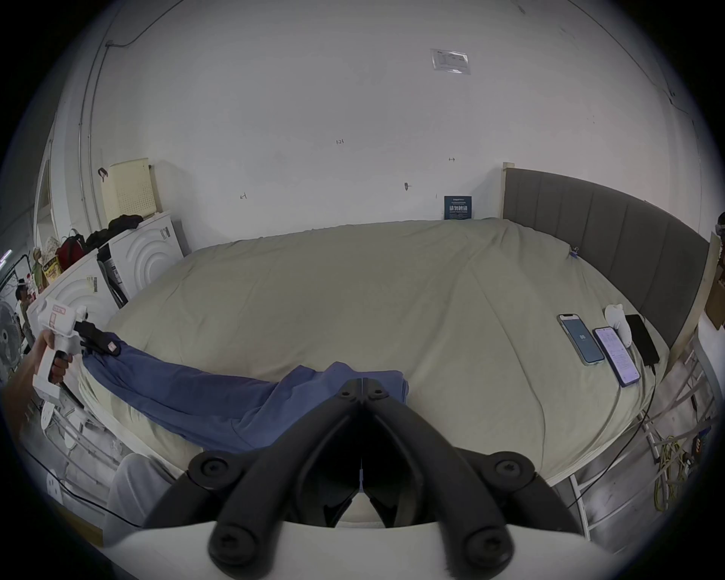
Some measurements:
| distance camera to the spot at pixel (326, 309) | 47.2 centimetres |
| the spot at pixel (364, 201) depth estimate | 114.8 centimetres |
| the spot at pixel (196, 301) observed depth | 56.2 centimetres |
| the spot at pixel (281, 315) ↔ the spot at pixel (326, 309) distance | 10.6 centimetres |
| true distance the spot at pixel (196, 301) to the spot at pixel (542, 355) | 91.0 centimetres |
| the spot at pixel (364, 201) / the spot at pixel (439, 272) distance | 77.0 centimetres |
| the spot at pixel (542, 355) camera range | 28.6 centimetres |
